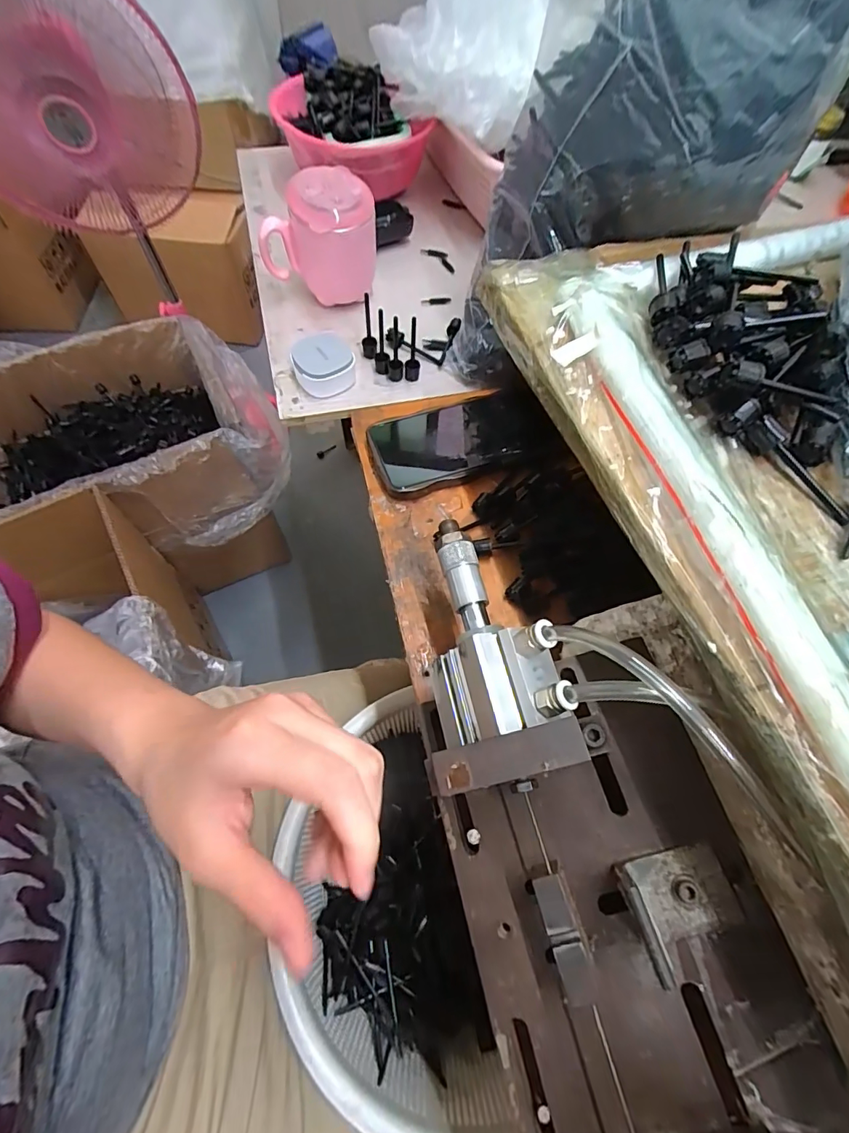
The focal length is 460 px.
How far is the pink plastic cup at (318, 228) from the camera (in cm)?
45.9
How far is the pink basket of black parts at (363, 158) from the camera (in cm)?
55.1
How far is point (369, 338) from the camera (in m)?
0.438
